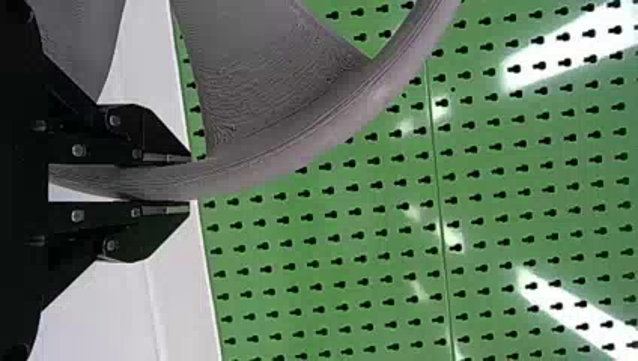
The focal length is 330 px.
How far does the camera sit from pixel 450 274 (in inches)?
26.68

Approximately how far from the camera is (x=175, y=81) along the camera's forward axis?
650 mm

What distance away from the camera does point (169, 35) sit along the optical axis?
2.101 feet

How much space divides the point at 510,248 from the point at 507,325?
0.539 ft

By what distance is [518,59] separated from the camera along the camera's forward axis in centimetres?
64.5

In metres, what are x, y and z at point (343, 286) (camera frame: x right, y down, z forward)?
(0.049, 0.219, 0.689)

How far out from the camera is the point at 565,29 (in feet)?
2.091

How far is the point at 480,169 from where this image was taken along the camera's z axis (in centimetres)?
66.3

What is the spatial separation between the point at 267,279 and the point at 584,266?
0.663m

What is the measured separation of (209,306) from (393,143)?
1.683 feet

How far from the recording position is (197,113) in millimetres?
672

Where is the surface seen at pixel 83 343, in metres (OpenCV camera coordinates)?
(-0.258, 0.174, 0.349)

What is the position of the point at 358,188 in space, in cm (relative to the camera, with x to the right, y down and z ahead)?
(7.9, 1.1, 67.1)

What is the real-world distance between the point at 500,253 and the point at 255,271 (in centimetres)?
51.5

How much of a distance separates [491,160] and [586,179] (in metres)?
0.198

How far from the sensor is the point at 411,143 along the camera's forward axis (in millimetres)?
663

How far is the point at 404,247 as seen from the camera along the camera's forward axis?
2.223 feet

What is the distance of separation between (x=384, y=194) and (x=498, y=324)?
0.367m
